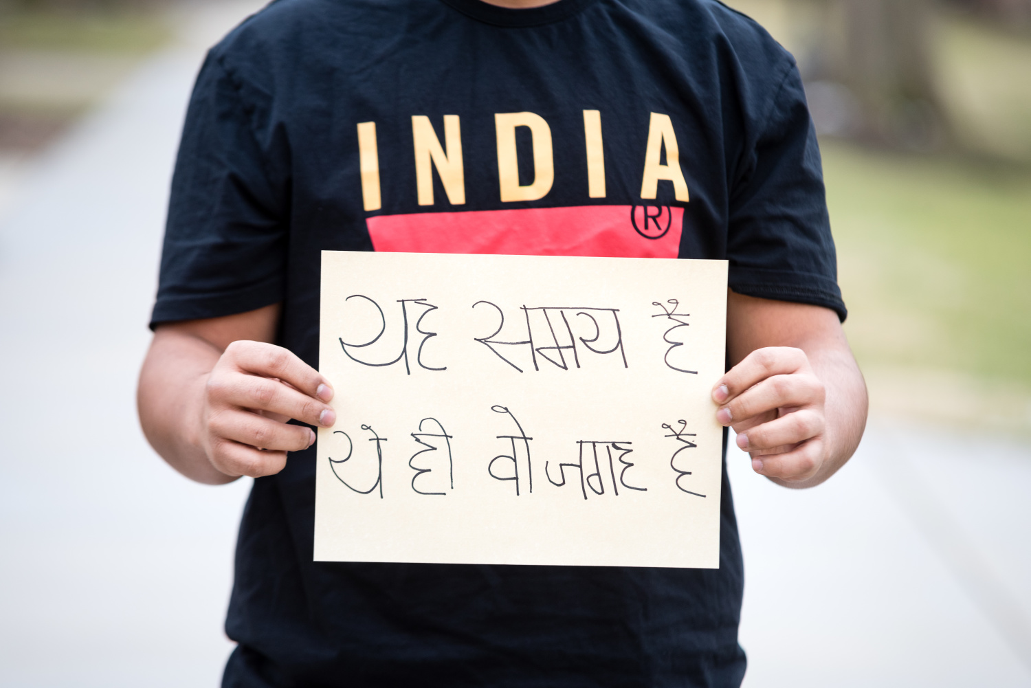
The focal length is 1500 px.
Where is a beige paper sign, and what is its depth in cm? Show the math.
Location: (522, 409)
Edges: (333, 405), (713, 412)
Size in pixels = √((713 − 333)² + (412 − 405)²) = 380 px
Actual size ≈ 26.2 cm
Distance = focal length × actual size ÷ size in pixels = 1500 × 26.2 ÷ 380 = 103.4 cm
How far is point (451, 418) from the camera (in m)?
1.032
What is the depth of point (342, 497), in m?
1.027
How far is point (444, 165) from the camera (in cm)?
106.1
